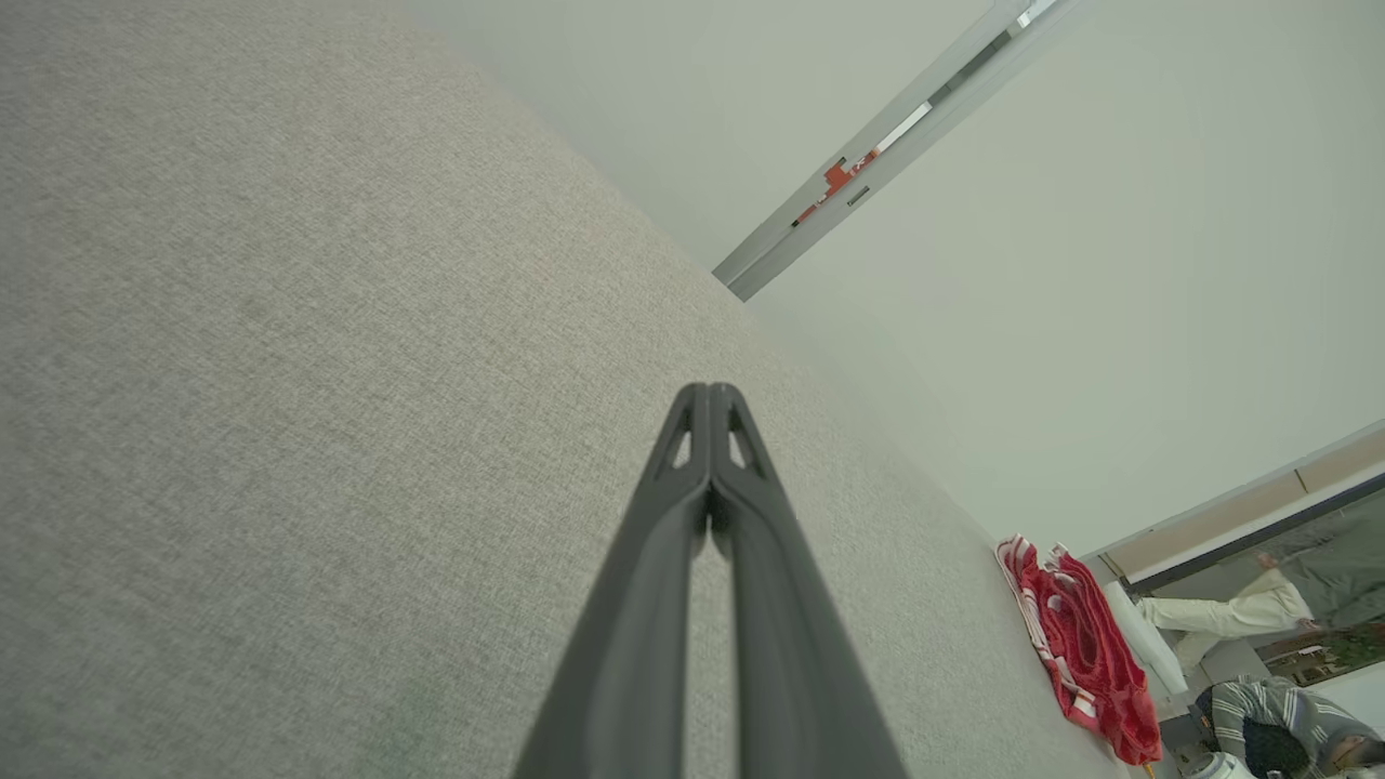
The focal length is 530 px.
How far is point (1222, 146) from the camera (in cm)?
65.8
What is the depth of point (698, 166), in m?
0.75
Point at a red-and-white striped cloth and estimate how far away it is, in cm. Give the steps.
Position in the image: (1074, 634)
Opposite edges: (1046, 666), (1119, 633)
Size in pixels = sqrt((1119 - 1046)**2 + (666 - 633)**2) = 80 px
True size ~ 7.3 cm
Depth = focal length * true size / size in pixels = 530 * 7.3 / 80 = 48.4 cm
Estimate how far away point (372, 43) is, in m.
0.33
